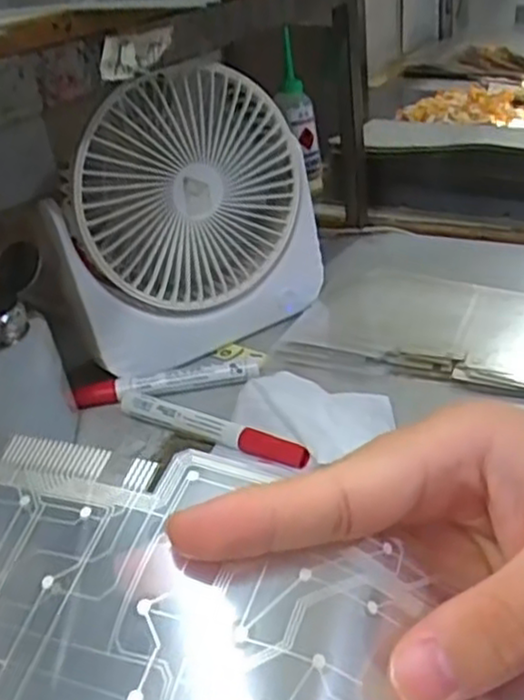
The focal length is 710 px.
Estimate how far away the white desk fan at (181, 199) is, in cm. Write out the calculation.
Edge pixels: (124, 83), (234, 342)
Real size: about 20.0 cm
Size in pixels = sqrt((234 - 124)^2 + (342 - 83)^2) = 281 px
Distance = focal length * real size / size in pixels = 710 * 20.0 / 281 = 50.5 cm
